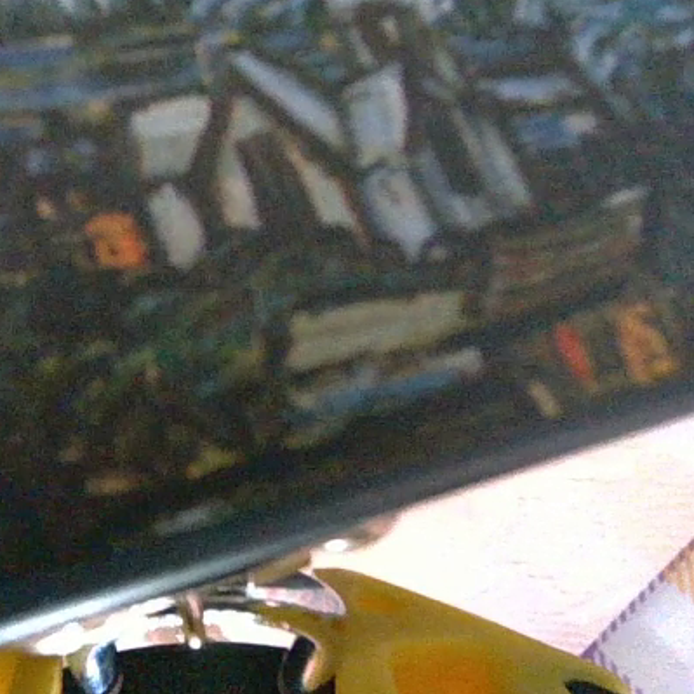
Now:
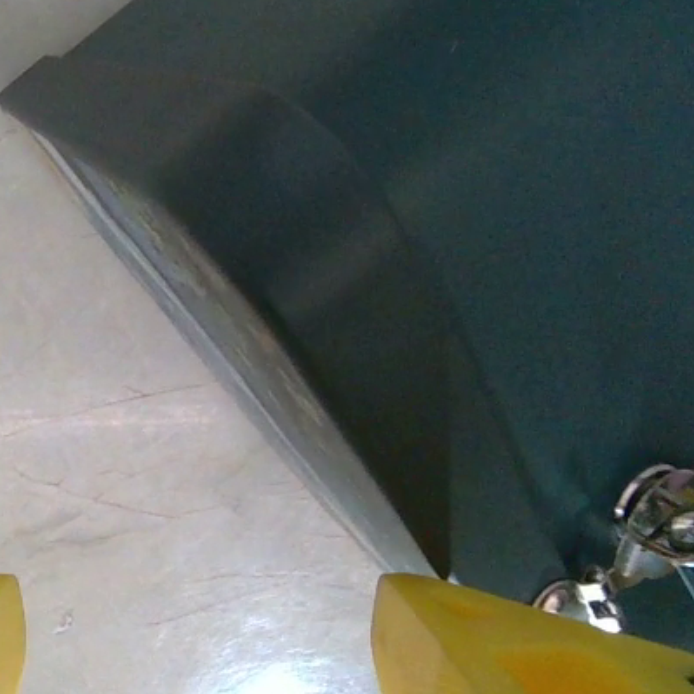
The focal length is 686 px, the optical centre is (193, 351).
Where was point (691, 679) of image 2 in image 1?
on the gripper
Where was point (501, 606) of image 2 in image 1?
on the gripper
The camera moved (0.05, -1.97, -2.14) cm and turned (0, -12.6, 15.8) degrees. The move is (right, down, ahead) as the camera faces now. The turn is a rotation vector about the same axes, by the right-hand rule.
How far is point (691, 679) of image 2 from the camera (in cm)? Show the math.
In image 1: it moves with the camera, so can't triangulate
Depth by eye ≈ 6.2 cm
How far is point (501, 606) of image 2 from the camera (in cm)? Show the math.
In image 1: it moves with the camera, so can't triangulate
Depth by eye ≈ 7.8 cm
